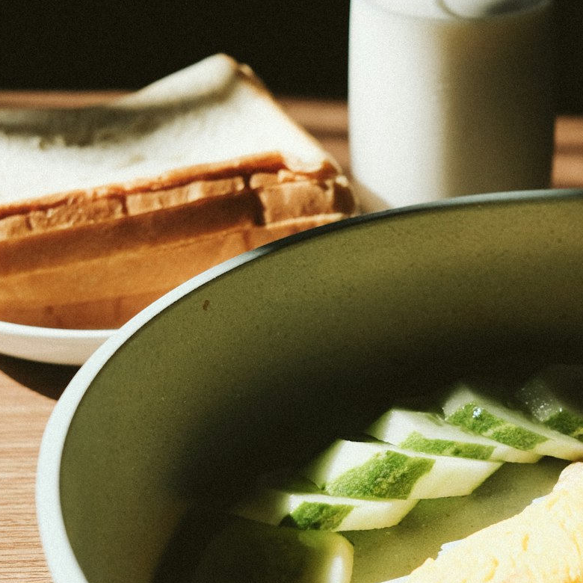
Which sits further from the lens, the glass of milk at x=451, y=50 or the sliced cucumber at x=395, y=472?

the glass of milk

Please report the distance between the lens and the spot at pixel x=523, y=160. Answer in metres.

around 0.596m

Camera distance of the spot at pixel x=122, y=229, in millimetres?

around 542mm

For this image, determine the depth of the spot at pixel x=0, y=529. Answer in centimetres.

around 46.5cm

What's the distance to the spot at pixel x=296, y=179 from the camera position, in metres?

around 0.563m

